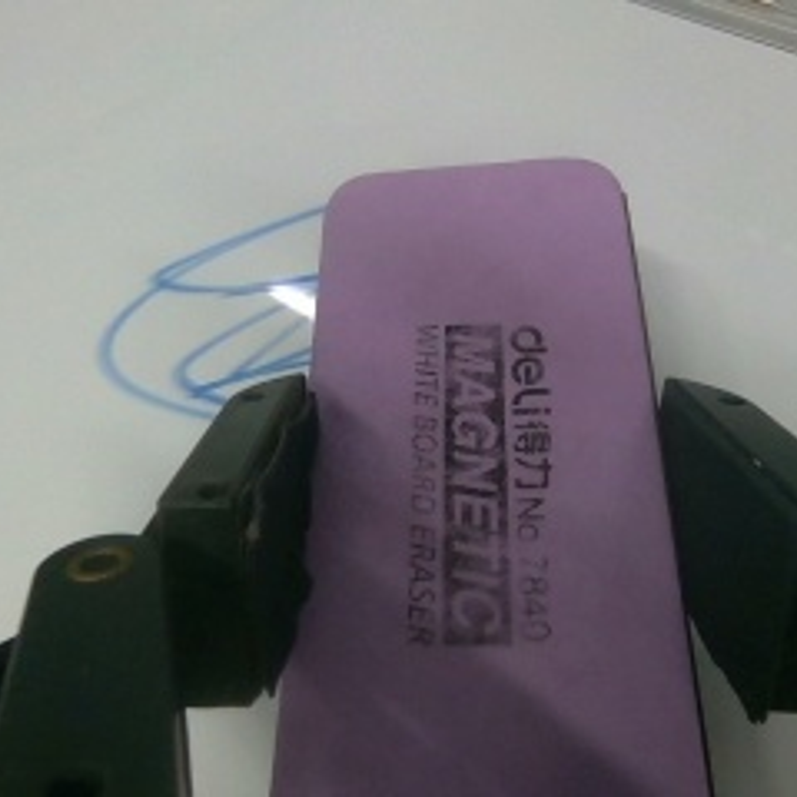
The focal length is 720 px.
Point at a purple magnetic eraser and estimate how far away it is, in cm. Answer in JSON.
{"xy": [493, 679], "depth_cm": 7.8}
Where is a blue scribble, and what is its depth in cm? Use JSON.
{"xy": [194, 393], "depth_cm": 14.4}
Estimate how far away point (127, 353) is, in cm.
15.0
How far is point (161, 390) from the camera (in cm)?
14.5
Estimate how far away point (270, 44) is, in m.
0.188
